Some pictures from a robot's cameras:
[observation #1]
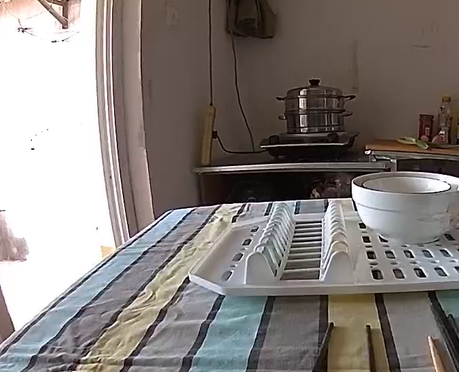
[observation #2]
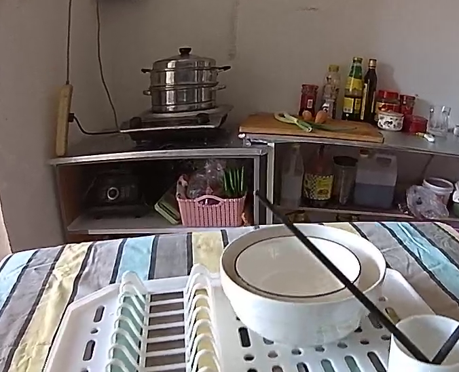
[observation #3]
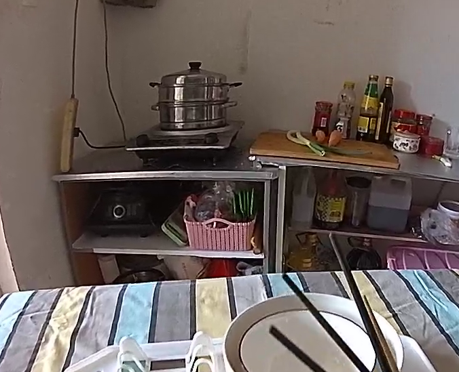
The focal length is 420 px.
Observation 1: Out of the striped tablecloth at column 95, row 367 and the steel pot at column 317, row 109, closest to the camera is the striped tablecloth.
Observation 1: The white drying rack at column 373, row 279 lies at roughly 0.39 meters from the camera.
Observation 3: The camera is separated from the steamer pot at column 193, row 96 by 1.34 meters.
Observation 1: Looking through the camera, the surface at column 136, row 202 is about 1.45 meters away.
